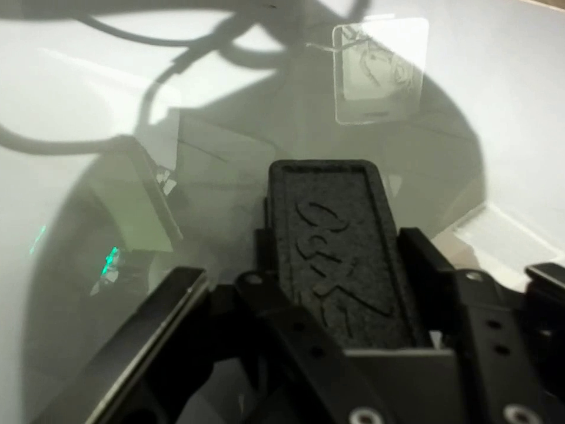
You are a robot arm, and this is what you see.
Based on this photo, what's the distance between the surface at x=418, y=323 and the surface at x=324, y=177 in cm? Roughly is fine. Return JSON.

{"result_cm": 7}

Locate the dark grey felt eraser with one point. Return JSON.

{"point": [329, 224]}

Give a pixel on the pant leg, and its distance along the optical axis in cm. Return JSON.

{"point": null, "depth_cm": null}

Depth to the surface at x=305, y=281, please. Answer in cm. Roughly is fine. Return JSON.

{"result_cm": 15}

